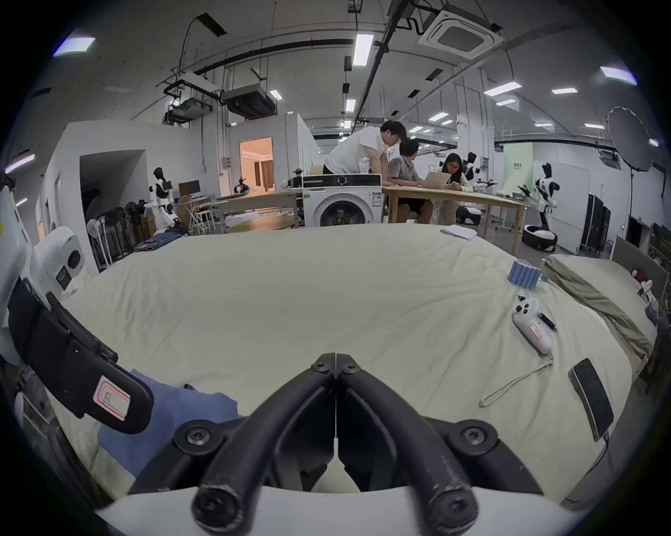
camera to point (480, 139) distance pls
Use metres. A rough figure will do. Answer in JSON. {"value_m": 4.2}
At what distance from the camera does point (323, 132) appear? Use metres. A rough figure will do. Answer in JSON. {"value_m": 6.9}
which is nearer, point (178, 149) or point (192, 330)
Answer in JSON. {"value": "point (192, 330)"}
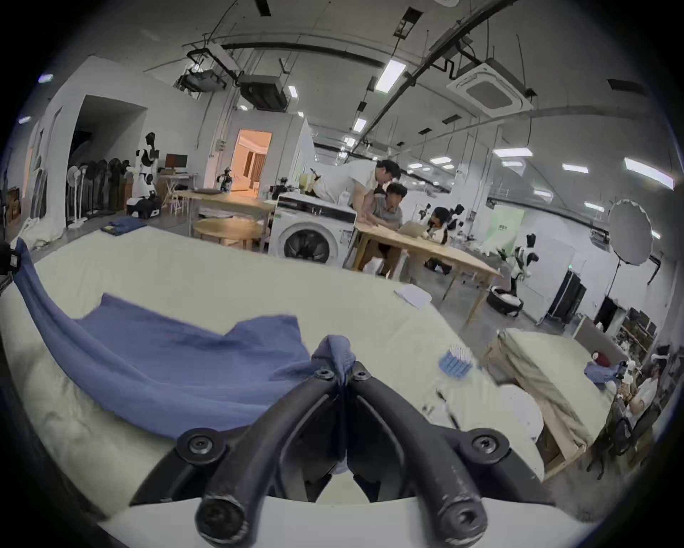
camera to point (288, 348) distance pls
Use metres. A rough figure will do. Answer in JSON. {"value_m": 0.4}
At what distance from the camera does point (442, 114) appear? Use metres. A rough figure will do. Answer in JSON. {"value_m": 5.3}
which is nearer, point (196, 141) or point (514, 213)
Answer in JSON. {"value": "point (514, 213)"}
